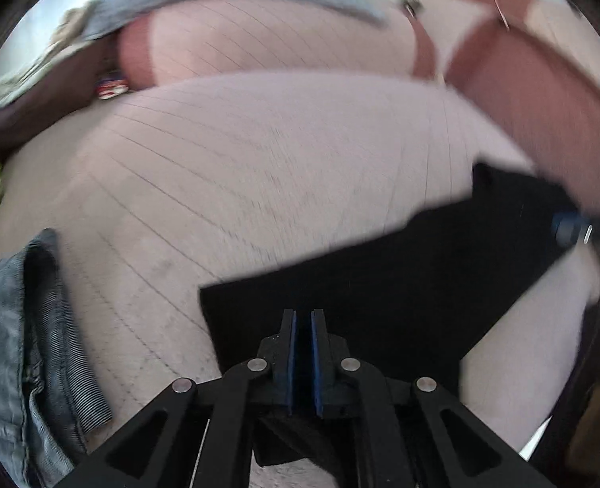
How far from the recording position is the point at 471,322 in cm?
14.7

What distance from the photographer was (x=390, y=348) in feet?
0.447

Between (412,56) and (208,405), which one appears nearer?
(208,405)

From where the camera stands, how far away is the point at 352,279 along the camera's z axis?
0.527 ft

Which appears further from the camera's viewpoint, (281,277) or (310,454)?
(281,277)

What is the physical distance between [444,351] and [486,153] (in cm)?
37.5

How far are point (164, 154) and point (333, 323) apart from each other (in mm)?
237

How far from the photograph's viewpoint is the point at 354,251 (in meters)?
0.174

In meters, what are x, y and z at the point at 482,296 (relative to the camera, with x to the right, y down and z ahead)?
(0.152, 0.042, 0.158)

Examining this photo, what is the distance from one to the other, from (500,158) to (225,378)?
1.703ft

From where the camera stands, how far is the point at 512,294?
0.160 m

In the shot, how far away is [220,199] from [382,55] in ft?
1.823

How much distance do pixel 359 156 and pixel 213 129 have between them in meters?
0.170

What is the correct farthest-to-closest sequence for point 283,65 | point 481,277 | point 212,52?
point 283,65, point 212,52, point 481,277

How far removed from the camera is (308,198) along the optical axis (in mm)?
206

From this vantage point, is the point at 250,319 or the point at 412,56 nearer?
the point at 250,319

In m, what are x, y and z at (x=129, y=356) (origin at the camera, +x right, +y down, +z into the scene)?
(-0.112, 0.072, 0.119)

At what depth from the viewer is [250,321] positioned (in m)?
0.139

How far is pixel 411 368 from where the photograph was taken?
0.130 m

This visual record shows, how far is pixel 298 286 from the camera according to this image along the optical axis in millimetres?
156

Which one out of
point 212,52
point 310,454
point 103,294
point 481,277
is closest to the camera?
point 310,454

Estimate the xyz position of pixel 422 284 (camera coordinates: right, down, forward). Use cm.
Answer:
(9.0, 2.9, 16.1)

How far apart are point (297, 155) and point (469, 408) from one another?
27.3 centimetres
